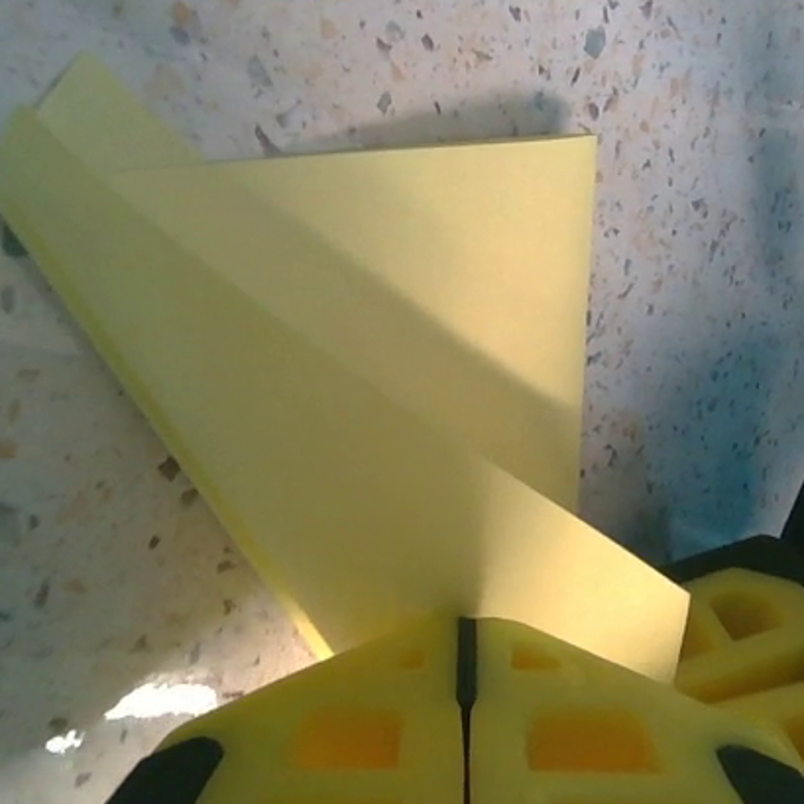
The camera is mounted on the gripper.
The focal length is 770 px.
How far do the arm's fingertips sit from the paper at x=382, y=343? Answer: About 4.0 cm.
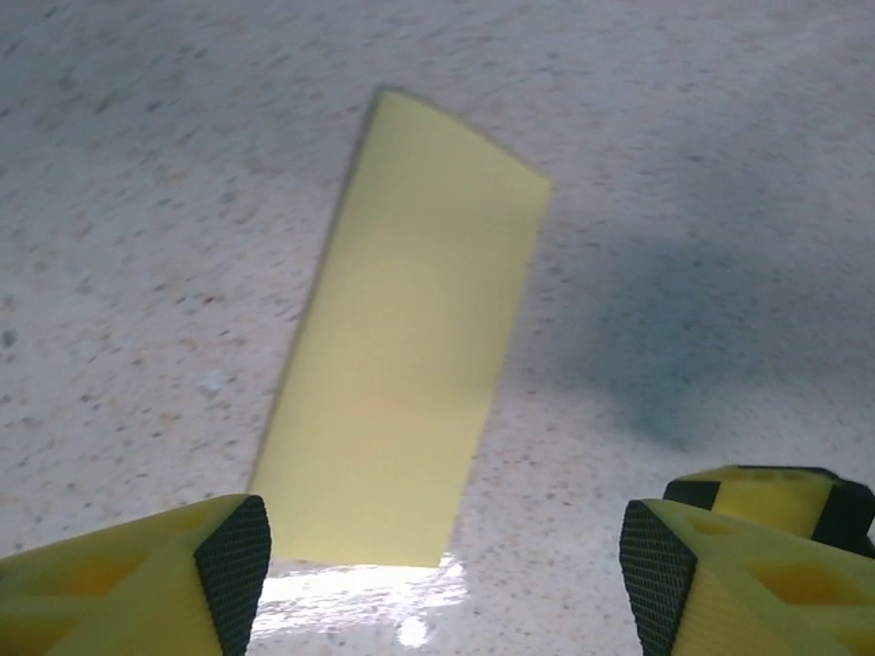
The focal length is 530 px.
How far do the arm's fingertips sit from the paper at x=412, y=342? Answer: About 14.3 cm.
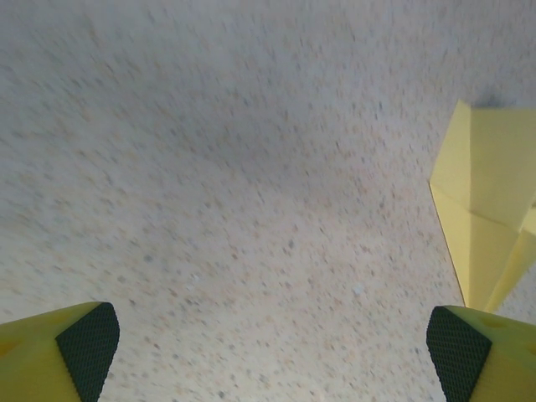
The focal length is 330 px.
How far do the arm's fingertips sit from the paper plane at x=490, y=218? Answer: About 26.5 cm.
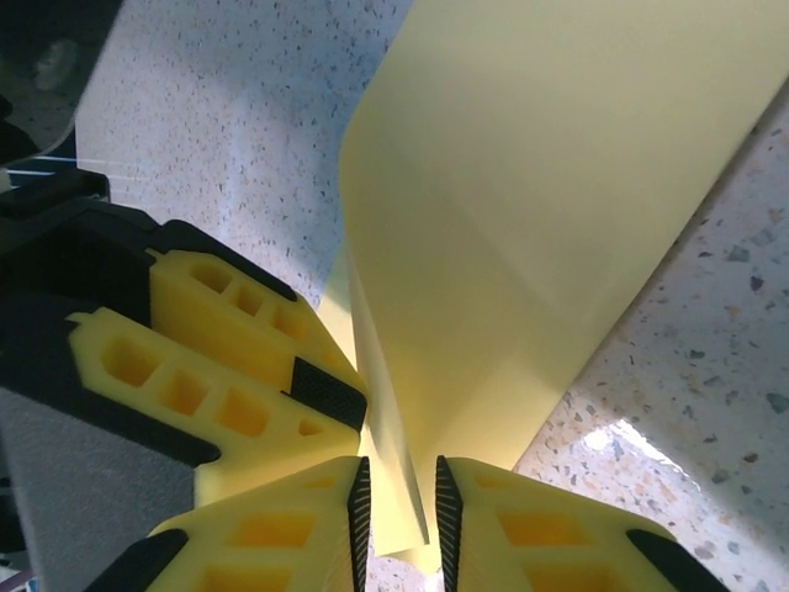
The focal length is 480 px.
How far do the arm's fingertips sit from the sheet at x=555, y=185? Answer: About 7.2 cm.
